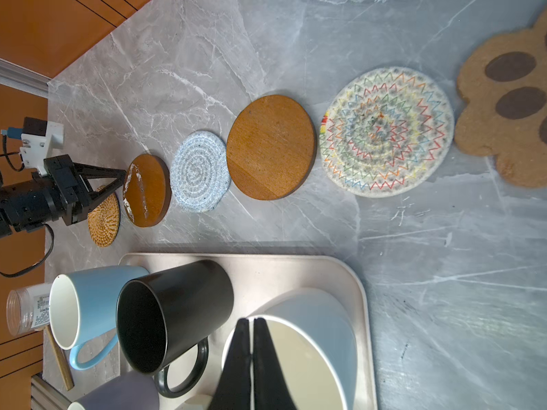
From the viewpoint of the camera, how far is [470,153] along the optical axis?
7.19 inches

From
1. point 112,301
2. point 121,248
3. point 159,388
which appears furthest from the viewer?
point 121,248

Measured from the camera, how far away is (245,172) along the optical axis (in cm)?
26.4

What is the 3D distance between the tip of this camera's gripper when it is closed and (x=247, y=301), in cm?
18.6

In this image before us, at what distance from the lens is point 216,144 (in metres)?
0.292

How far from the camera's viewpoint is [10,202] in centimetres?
25.6

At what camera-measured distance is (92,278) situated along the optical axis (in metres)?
0.275

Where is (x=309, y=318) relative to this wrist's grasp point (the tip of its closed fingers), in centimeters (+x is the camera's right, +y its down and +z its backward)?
(3.1, 1.9, -5.4)

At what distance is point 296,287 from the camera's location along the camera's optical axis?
0.242m

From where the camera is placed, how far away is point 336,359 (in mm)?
134

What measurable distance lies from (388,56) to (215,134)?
7.97 inches

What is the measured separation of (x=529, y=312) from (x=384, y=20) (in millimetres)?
242

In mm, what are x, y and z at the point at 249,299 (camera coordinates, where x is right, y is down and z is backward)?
(-29, 103, -269)

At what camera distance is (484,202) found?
0.184 metres

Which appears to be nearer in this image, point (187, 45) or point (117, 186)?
point (187, 45)

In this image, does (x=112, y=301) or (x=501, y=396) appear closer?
(x=501, y=396)

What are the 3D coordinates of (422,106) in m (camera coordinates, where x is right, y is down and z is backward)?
(0.119, -0.075, -0.195)

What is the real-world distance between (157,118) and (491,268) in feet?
1.385

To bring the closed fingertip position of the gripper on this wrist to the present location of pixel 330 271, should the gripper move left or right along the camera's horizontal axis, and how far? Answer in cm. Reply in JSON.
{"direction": "right", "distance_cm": 6.2}

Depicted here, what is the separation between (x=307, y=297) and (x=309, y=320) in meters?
0.035

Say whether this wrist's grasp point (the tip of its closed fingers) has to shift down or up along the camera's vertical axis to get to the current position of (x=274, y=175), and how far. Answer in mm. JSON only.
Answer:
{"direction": "up", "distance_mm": 77}

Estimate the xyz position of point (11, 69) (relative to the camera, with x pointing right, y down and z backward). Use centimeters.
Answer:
(-66.0, -31.9, -51.6)

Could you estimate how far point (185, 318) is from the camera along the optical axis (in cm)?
21.2

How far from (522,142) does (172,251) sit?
0.372 metres

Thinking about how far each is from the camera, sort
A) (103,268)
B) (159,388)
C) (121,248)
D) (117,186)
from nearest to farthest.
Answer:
(159,388)
(103,268)
(117,186)
(121,248)

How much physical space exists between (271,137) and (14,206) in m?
0.324

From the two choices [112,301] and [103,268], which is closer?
[112,301]
